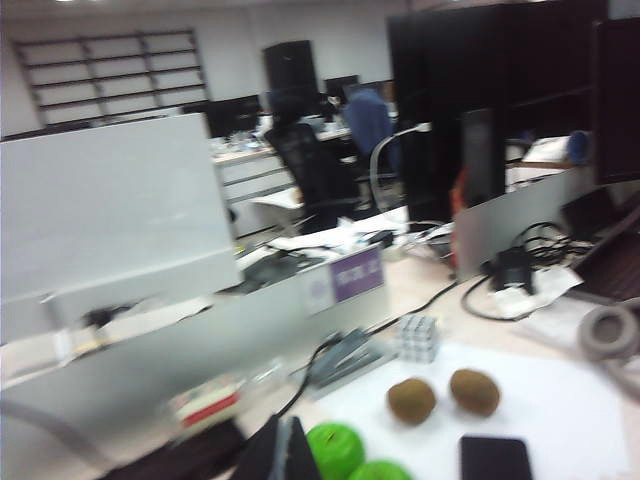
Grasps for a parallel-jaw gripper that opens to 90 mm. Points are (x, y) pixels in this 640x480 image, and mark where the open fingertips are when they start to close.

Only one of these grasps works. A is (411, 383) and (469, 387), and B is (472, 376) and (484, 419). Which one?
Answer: B

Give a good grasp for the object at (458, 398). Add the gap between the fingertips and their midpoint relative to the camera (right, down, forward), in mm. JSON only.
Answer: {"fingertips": [[443, 389], [506, 400]], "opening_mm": 83, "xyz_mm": [200, 212, 627]}

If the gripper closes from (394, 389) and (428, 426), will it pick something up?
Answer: Yes

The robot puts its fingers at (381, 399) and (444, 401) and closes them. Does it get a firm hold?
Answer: Yes

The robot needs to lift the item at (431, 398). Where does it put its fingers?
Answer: [[381, 405], [443, 405]]

